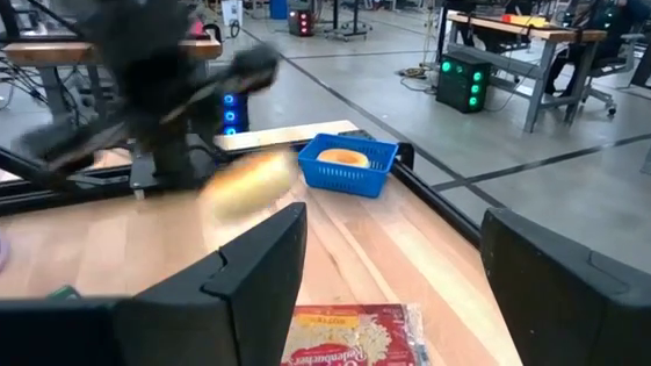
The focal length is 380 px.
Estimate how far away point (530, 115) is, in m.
3.236
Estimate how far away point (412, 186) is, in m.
0.656
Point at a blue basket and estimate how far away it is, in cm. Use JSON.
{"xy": [331, 176], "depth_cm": 62.8}
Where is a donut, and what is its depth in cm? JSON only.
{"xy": [352, 158], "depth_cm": 68.0}
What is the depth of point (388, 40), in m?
6.004
